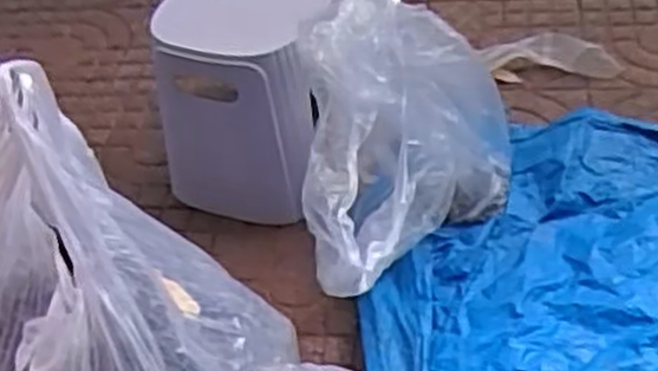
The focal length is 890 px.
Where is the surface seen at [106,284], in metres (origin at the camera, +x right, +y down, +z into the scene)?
(-0.176, 0.079, 0.716)

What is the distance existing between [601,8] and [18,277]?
1.065 m

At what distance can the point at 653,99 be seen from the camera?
1.272 m

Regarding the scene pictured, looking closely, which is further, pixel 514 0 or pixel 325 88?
pixel 514 0

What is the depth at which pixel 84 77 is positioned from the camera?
1448 mm

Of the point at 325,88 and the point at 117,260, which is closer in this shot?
the point at 117,260

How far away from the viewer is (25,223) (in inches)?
29.18

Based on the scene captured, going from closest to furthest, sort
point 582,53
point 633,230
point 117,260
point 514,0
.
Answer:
point 117,260, point 633,230, point 582,53, point 514,0

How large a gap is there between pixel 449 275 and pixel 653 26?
625 millimetres

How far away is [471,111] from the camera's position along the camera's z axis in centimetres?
113.0

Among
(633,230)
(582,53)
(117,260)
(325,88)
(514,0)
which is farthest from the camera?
(514,0)

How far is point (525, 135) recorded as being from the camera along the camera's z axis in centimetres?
122.2

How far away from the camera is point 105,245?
742mm

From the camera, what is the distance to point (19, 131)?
2.128ft

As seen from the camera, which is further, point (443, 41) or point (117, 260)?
point (443, 41)

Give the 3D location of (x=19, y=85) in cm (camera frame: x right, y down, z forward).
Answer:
(-22.3, -7.2, 65.6)

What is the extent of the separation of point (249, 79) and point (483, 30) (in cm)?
54.7

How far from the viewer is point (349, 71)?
0.936m

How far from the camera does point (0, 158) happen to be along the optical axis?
70.4 centimetres

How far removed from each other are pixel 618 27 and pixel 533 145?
0.355 metres

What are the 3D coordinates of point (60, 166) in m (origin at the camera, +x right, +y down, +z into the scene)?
(-0.199, -0.014, 0.674)

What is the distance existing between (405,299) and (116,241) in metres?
0.368

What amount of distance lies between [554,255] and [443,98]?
23.6cm
